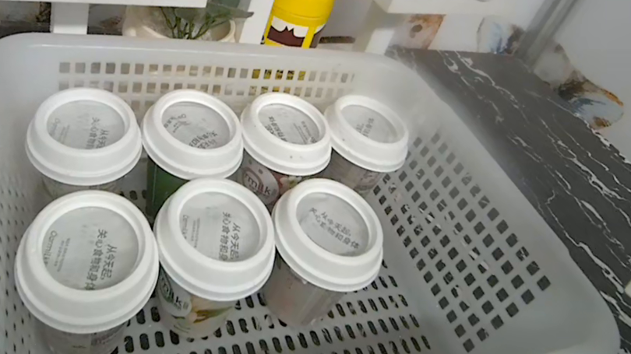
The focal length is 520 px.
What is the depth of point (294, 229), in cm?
31.1
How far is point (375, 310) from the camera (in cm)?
38.8
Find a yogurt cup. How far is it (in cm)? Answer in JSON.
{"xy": [89, 258], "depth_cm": 26.6}
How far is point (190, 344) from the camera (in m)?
0.325
